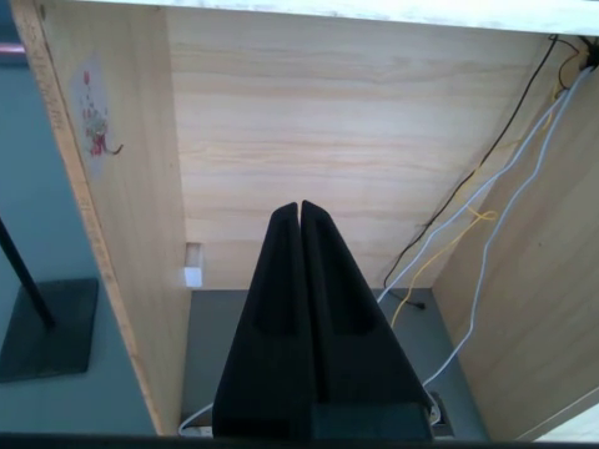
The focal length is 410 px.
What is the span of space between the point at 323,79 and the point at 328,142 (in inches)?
5.52

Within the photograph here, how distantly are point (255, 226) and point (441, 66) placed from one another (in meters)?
0.526

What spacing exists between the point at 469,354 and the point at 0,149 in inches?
63.34

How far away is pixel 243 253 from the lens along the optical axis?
3.537ft

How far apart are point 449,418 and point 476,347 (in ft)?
0.611

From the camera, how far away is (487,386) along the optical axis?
1026 millimetres

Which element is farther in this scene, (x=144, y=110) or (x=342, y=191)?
(x=342, y=191)

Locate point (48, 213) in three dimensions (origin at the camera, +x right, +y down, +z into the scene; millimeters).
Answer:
(-775, -32, 1229)

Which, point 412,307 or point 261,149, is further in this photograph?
point 412,307

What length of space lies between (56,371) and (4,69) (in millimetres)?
1392

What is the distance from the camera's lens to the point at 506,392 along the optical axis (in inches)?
37.94

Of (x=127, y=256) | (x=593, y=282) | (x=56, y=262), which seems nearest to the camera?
(x=127, y=256)

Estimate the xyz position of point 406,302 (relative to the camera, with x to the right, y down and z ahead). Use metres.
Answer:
(0.313, 0.231, 1.238)

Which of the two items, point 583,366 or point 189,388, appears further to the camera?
point 189,388

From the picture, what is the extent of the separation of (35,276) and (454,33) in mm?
1162

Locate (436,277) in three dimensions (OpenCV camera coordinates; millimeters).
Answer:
(403, 159, 1251)

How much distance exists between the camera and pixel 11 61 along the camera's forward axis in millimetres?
1685

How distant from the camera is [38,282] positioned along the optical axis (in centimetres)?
106.4

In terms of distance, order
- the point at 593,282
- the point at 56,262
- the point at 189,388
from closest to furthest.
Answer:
the point at 593,282, the point at 189,388, the point at 56,262

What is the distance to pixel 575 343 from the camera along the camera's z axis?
2.604ft

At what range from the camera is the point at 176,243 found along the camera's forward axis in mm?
825

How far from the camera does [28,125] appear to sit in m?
1.458

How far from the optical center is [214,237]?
102.0 centimetres
